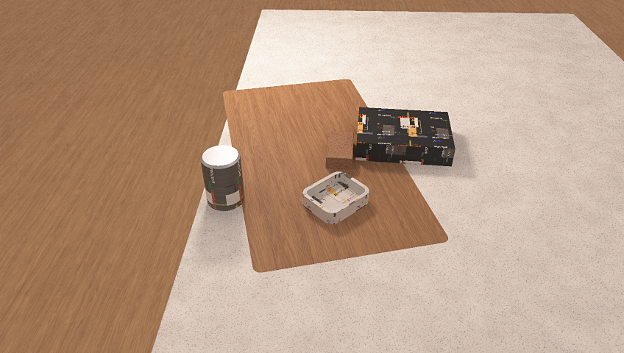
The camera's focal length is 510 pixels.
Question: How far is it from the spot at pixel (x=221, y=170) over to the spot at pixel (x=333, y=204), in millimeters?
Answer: 228

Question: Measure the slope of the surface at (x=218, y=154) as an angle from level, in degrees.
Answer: 0

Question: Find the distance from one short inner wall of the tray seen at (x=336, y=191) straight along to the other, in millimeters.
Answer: 97

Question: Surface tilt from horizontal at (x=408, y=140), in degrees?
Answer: 0

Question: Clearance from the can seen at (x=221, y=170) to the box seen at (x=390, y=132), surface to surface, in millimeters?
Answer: 264

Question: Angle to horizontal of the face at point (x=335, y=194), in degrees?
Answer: 0

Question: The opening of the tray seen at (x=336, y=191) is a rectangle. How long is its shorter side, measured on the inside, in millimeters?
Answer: 79

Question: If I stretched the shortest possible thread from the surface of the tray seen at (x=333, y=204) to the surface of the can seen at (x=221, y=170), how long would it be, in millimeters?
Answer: 117

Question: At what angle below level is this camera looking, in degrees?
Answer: 37

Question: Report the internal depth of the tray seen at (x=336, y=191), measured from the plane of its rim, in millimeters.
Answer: 21

